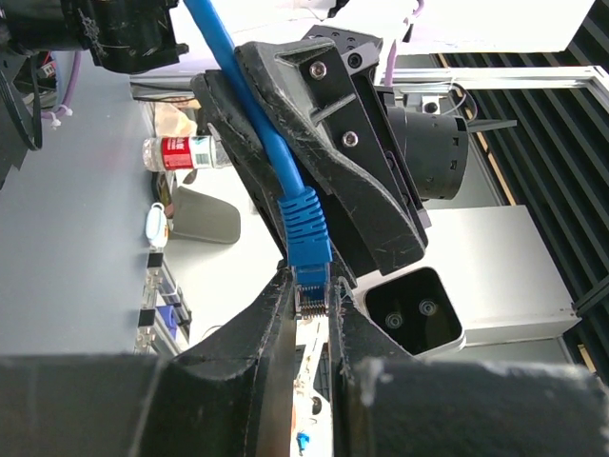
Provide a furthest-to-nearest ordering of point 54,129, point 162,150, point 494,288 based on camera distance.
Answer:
point 494,288 → point 162,150 → point 54,129

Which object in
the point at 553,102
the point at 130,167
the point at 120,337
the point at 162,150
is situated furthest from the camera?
the point at 553,102

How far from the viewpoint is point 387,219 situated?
0.545ft

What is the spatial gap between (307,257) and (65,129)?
0.482 meters

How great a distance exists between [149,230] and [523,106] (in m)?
3.178

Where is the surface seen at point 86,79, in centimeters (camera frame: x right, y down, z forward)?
(-29.2, -19.9, 56.6)

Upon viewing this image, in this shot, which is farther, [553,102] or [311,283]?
[553,102]

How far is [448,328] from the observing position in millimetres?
197

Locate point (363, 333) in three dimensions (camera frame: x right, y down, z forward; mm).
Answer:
(13, 23, 88)

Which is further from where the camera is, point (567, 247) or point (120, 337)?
point (567, 247)

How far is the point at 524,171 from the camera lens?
302.8cm

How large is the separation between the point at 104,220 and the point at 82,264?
0.096m

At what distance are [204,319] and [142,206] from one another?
1.825 metres

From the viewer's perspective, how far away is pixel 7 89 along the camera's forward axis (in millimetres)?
379

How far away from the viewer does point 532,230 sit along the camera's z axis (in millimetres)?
2889

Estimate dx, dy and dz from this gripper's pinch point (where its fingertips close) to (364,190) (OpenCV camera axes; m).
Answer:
(0.019, -0.032, 0.001)

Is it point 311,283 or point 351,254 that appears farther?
point 351,254

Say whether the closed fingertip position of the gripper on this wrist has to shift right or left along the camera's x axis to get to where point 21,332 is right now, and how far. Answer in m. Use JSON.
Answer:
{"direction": "left", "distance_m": 0.267}

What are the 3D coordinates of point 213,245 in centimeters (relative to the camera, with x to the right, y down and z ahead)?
(-58.5, 10.9, 270.8)

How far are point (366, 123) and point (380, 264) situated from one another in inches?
2.37

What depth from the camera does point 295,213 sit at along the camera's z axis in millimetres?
124

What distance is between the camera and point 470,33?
820mm

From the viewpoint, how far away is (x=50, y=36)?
388 millimetres

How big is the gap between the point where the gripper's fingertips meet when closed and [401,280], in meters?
0.081

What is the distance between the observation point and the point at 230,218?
2706mm

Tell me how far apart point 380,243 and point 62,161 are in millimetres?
450

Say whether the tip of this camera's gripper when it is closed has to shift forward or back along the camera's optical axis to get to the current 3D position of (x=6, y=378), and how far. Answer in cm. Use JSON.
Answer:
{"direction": "back", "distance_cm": 11.6}
